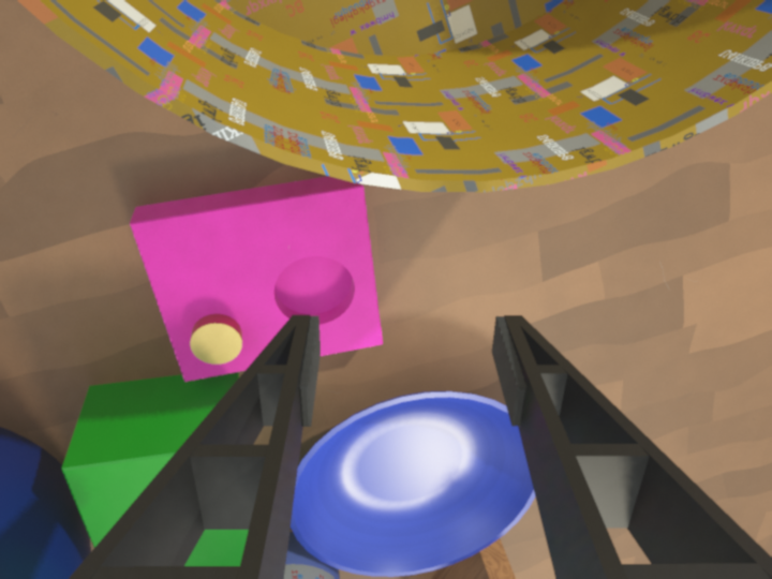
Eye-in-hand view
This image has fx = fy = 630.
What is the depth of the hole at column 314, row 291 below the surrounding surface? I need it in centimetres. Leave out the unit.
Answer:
0.9
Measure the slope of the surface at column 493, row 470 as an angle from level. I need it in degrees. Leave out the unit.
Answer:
31
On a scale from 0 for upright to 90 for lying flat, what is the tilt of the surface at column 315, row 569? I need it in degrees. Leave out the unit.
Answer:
0
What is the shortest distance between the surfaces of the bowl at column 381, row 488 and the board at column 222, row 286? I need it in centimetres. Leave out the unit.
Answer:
2.7
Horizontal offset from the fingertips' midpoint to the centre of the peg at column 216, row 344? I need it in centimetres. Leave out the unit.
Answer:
8.8
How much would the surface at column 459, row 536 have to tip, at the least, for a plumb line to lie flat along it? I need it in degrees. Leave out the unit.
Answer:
45
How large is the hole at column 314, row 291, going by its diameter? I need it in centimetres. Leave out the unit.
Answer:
3.4
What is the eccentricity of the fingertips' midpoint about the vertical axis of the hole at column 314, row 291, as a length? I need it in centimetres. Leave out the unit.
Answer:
5.2
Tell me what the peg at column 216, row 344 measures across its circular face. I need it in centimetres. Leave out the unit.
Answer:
2.0
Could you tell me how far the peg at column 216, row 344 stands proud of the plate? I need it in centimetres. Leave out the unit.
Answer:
0.7
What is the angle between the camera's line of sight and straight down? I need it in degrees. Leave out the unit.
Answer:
33
